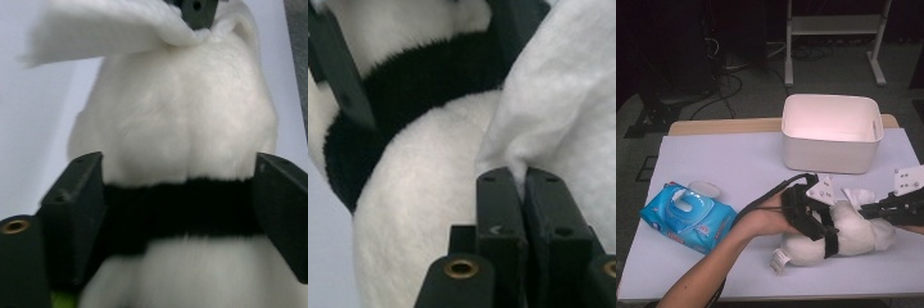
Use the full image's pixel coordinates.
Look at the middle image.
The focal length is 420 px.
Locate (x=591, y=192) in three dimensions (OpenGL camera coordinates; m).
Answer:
(0.037, -0.011, -0.116)

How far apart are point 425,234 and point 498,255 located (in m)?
0.046

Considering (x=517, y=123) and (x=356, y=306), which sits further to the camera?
(x=356, y=306)

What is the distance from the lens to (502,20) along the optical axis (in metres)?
0.156

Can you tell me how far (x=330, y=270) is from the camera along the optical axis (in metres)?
0.253

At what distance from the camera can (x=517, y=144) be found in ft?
0.376

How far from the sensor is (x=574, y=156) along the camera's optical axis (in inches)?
4.69

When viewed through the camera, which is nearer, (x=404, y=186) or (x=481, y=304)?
(x=481, y=304)

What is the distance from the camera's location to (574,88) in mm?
108

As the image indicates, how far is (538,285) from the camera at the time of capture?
0.251ft

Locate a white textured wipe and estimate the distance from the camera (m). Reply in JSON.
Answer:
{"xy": [614, 149], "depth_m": 0.113}

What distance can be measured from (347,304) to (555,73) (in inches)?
7.64

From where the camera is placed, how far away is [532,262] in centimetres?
8.2

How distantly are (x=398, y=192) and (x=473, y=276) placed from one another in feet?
0.213

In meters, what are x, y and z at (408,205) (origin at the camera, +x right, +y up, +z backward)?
(-0.016, -0.015, -0.123)

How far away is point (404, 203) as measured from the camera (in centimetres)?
12.4

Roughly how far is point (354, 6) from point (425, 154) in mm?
110

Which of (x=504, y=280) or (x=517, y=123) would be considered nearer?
(x=504, y=280)
